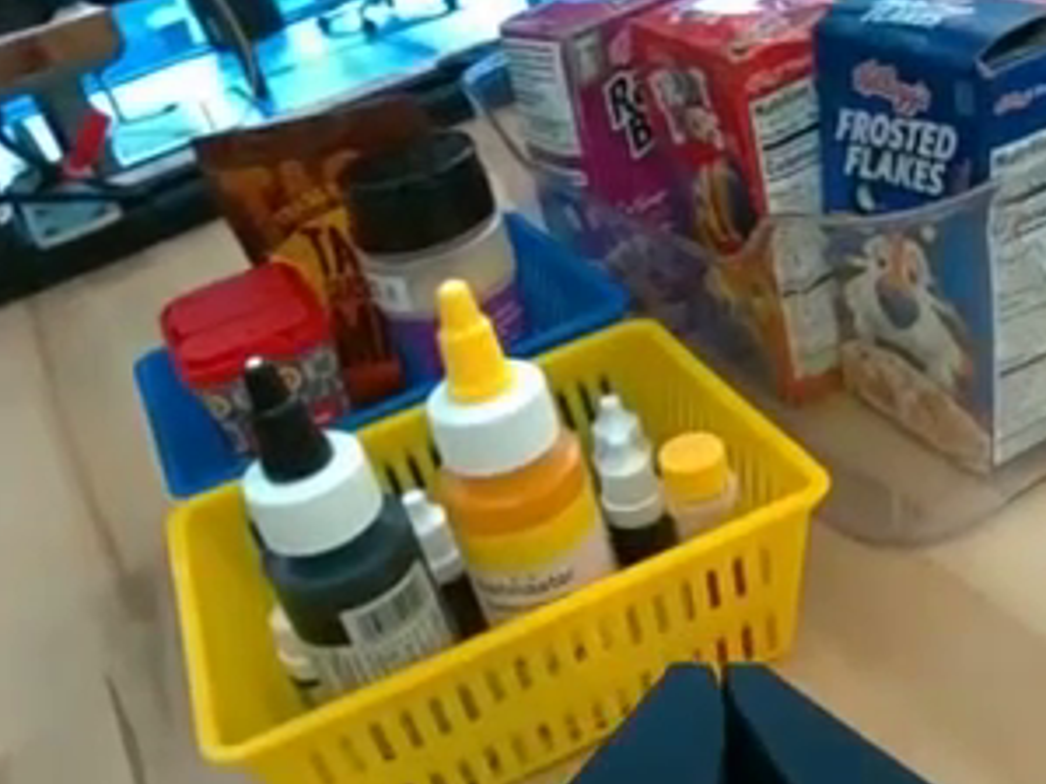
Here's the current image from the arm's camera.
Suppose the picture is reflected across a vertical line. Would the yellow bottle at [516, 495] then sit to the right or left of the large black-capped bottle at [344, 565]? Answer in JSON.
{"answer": "left"}
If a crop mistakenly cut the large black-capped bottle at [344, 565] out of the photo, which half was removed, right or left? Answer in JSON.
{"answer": "left"}
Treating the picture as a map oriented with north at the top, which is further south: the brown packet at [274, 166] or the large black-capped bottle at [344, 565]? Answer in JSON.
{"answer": "the large black-capped bottle"}
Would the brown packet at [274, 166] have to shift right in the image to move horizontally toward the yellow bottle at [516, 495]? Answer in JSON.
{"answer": "yes"}
